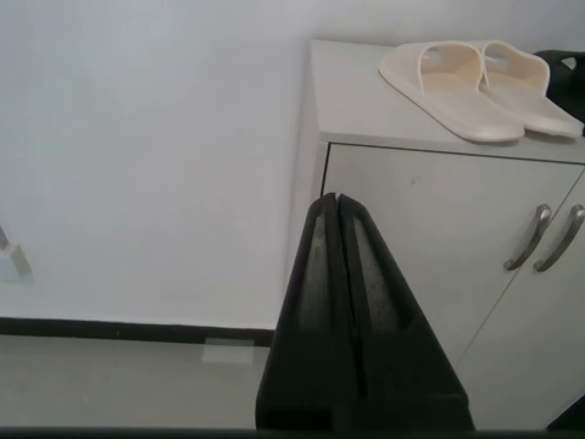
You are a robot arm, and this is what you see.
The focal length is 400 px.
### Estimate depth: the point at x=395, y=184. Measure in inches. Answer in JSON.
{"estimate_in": 15.6}

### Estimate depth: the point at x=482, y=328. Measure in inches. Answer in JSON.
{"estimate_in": 22.6}

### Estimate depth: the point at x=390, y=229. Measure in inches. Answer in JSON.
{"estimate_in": 17.2}

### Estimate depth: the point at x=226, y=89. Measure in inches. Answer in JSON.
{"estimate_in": 25.5}

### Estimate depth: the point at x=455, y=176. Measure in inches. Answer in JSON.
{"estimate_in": 15.5}

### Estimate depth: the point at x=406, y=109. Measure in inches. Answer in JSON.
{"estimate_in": 16.4}

